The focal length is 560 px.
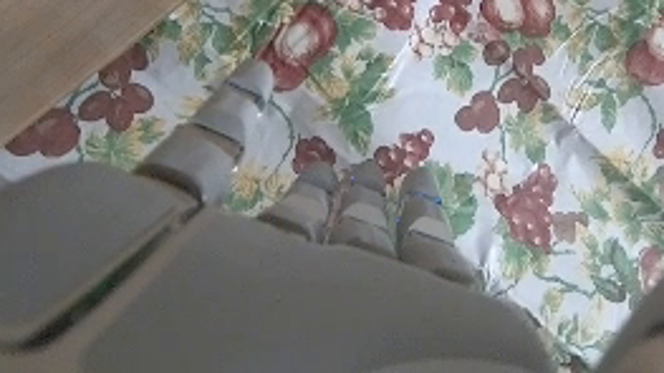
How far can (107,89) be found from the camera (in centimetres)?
59.7

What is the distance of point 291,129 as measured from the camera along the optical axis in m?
0.596

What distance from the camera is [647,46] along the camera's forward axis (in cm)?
57.9

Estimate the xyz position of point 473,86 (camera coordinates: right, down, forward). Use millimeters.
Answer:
(157, -102, 597)

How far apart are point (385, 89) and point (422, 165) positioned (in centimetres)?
8.2

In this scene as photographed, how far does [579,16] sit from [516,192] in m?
0.208

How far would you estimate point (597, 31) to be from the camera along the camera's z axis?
0.595m

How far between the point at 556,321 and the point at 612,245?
0.119 m

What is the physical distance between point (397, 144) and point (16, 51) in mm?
311

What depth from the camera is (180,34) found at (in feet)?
1.926

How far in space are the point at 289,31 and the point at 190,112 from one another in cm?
12.2

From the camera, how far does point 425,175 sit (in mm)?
528

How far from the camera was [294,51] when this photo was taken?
0.574 meters

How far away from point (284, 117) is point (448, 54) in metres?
0.183

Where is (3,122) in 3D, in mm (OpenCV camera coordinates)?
(-257, -54, 534)

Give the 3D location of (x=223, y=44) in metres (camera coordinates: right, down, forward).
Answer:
(-0.100, -0.132, 0.582)

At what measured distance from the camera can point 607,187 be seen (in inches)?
24.07

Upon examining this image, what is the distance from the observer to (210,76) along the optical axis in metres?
0.591
